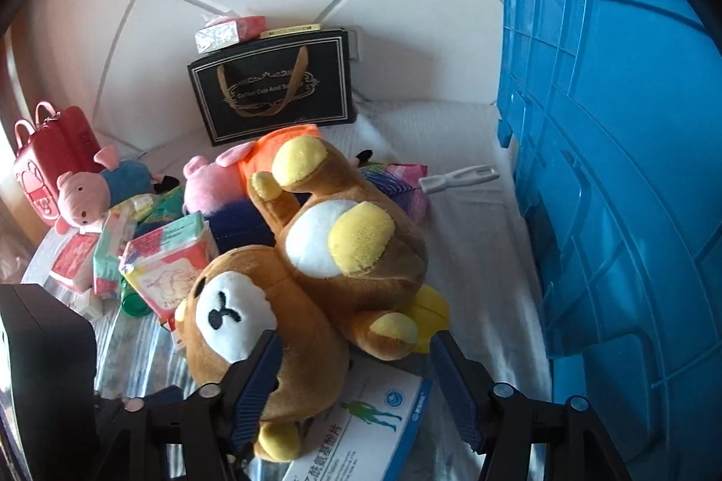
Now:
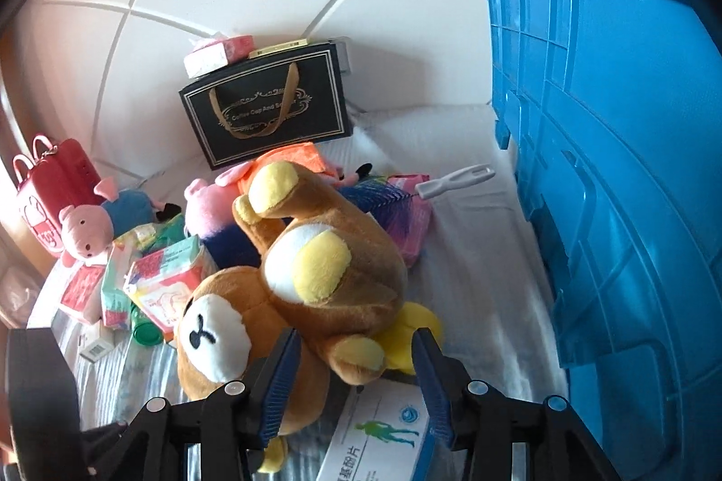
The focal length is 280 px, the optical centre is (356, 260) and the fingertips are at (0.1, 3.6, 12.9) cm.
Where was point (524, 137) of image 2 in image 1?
[526, 136]
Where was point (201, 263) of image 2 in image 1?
[206, 239]
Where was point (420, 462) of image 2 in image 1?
[400, 447]
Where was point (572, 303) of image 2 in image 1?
[561, 296]
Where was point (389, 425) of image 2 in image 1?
[373, 406]
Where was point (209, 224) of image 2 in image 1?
[209, 205]
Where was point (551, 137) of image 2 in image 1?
[552, 138]
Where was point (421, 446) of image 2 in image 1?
[403, 431]
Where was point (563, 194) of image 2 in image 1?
[559, 191]
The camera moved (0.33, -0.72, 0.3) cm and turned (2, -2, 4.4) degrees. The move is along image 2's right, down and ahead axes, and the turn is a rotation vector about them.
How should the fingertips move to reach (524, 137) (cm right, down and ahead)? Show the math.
Match in image 1: (526, 136)
Lens distortion: too large to triangulate
Depth ≈ 17.5 cm
Right of the camera ≈ 13.2 cm
Down from the camera ≈ -9.7 cm
From the fingertips = (right, down, depth) − fingertips = (13.2, -9.7, 17.5) − (0.1, 3.6, 12.9) = (13.1, -13.3, 4.6) cm
Between the fingers? no
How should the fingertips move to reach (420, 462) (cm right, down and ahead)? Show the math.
Match in image 1: (400, 447)
Lens distortion: too large to triangulate
Depth ≈ 14.6 cm
Right of the camera ≈ 4.3 cm
Down from the camera ≈ 13.3 cm
From the fingertips = (right, down, depth) − fingertips = (4.3, 13.3, 14.6) − (0.1, 3.6, 12.9) = (4.2, 9.7, 1.7) cm
Between the fingers? no
